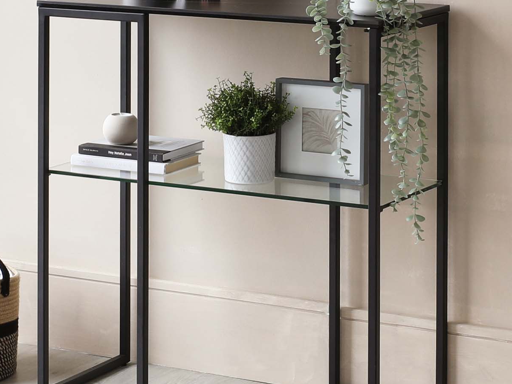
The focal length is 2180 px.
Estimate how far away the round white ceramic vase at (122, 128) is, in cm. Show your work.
Edge pixels: (102, 128), (137, 128)
True size ≈ 8.7 cm
Size in the image = 137 − 102 = 35 px
Distance = focal length × true size / size in the image = 2180 × 8.7 / 35 = 541.9 cm
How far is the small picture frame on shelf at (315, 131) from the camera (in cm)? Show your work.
Edge pixels: (321, 80), (321, 181)
True size ≈ 23.3 cm
Size in the image = 181 − 80 = 101 px
Distance = focal length × true size / size in the image = 2180 × 23.3 / 101 = 502.9 cm
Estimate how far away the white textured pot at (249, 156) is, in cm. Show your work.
Edge pixels: (223, 159), (275, 159)
True size ≈ 12.1 cm
Size in the image = 275 − 223 = 52 px
Distance = focal length × true size / size in the image = 2180 × 12.1 / 52 = 507.3 cm
